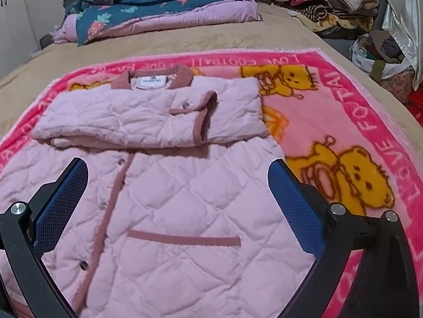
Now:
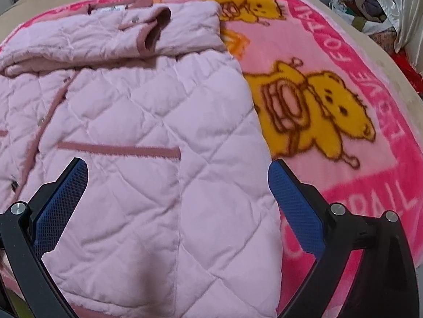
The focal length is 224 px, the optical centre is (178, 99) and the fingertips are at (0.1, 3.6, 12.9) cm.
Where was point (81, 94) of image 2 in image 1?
[140, 180]
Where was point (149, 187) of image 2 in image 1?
[217, 270]
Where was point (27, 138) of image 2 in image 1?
[93, 223]
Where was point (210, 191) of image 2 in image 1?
[265, 269]
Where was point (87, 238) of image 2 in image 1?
[167, 311]
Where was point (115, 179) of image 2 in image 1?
[187, 264]
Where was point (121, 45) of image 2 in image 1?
[178, 137]
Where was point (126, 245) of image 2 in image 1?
[200, 314]
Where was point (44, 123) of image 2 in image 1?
[109, 209]
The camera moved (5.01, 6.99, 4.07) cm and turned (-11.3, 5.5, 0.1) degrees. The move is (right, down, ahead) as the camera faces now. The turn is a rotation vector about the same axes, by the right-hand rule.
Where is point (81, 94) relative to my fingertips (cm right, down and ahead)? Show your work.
Match in image 1: (140, 180)
Lens distortion: too large to triangulate
Estimated depth ≈ 29.9 cm
Right of the camera ≈ -13.9 cm
Down from the camera ≈ -0.7 cm
Offset = (right, down, depth) − fingertips = (-13.9, -0.7, 29.9) − (0.1, 3.6, 12.9) = (-14.0, -4.3, 17.0) cm
Between the fingers? no
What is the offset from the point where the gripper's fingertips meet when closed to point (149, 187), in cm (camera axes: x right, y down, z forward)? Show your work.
Match in image 1: (217, 270)
Lens distortion: too large to triangulate
Estimated depth ≈ 19.1 cm
Right of the camera ≈ -2.6 cm
Down from the camera ≈ 8.0 cm
Offset = (right, down, depth) − fingertips = (-2.6, 8.0, 19.1) − (0.1, 3.6, 12.9) = (-2.7, 4.4, 6.2) cm
Between the fingers? no
